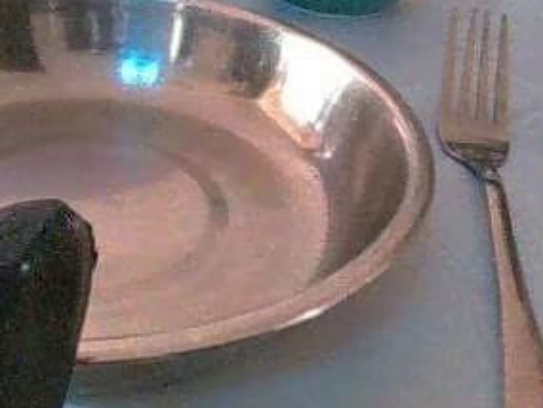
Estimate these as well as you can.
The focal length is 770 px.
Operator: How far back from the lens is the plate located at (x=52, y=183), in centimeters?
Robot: ~19.4 centimeters
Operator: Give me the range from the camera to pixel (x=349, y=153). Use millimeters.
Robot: ~197 millimeters
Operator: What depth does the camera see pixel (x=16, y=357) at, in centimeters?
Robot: ~7.4 centimeters
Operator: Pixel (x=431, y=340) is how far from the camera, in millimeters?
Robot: ~160 millimeters
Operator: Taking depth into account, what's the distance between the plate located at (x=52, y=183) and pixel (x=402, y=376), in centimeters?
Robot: ~10.0 centimeters
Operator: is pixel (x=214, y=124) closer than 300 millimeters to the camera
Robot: yes
